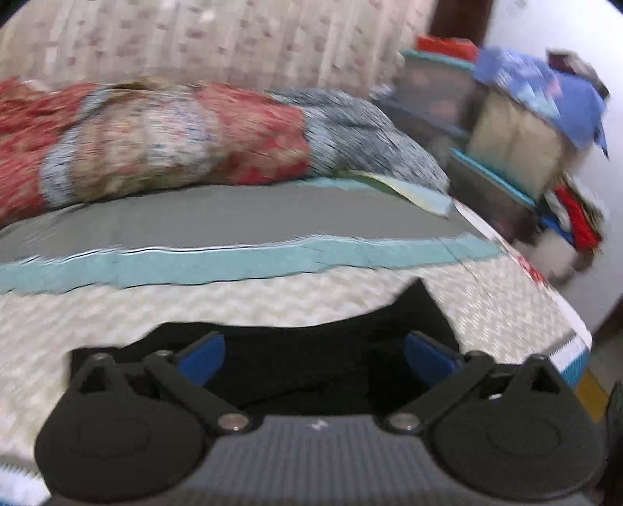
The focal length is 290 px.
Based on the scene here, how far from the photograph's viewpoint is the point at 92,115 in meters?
0.54

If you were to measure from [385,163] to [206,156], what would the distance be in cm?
51.5

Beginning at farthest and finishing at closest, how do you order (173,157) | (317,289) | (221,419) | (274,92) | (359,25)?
(359,25) > (274,92) > (173,157) > (317,289) > (221,419)

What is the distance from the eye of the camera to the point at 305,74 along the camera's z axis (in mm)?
1135

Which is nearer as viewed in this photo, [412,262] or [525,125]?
[412,262]

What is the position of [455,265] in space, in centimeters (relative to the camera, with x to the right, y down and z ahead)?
(29.8, -0.6, 58.5)

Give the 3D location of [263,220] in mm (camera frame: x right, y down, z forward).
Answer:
(-112, -94, 567)

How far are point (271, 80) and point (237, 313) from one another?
1.16 meters

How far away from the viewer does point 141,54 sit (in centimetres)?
74.0

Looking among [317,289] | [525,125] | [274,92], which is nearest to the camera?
[317,289]

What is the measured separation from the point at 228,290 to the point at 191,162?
0.33m

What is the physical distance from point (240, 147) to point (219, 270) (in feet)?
1.04

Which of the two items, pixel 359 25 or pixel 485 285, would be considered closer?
pixel 485 285

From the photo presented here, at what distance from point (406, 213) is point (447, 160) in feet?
1.45

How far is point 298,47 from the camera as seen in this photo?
40.14 inches

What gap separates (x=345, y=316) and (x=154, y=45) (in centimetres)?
120.8

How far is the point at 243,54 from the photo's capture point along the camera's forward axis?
3.130ft

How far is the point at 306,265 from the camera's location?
0.48 meters

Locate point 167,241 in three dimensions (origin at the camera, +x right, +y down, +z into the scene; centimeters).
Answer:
(-26.6, -4.7, 45.8)

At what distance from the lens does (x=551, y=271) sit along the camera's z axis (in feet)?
2.24

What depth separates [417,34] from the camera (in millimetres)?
1098

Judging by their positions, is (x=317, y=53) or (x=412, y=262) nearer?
(x=412, y=262)

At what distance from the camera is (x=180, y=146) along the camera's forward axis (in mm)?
532
